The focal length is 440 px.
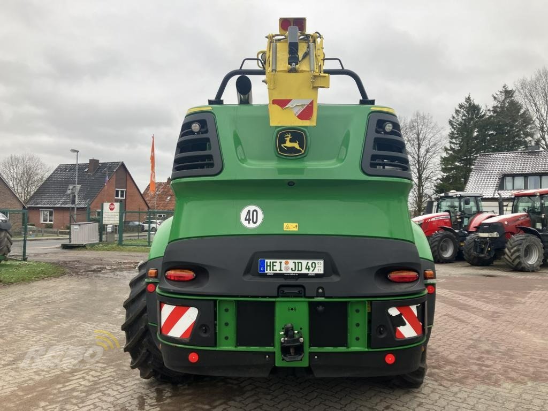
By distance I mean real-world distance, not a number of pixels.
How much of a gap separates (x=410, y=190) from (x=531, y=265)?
1226 cm

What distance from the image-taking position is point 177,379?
146 inches

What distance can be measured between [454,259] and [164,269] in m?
14.9

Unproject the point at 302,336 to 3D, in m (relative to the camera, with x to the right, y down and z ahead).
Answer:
(0.17, 0.79, 2.66)

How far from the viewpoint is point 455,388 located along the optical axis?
3.82 m

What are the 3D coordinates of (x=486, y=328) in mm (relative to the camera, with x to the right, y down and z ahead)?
(2920, 1698, 6043)

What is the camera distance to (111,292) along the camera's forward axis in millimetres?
8625

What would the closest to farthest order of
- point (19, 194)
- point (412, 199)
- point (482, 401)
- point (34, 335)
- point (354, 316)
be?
point (354, 316)
point (482, 401)
point (34, 335)
point (412, 199)
point (19, 194)

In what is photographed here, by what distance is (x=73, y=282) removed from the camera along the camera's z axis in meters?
9.95

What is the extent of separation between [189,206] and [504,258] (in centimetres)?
1289

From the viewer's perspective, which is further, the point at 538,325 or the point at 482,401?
the point at 538,325

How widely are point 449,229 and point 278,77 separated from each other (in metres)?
14.2

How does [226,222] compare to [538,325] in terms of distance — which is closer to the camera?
[226,222]

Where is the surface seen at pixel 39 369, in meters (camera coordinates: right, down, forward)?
(-2.27, 1.59, 4.25)

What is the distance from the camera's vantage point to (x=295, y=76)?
311 centimetres

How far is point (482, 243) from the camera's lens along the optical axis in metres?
14.0

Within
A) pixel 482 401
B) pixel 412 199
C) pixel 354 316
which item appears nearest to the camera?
pixel 354 316

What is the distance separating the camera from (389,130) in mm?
3012

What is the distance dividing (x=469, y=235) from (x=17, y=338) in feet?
48.9

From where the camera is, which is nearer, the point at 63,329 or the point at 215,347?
the point at 215,347

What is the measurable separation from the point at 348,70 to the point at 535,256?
11968mm

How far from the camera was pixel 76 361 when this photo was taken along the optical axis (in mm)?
4469

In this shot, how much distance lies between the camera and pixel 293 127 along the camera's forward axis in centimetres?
299
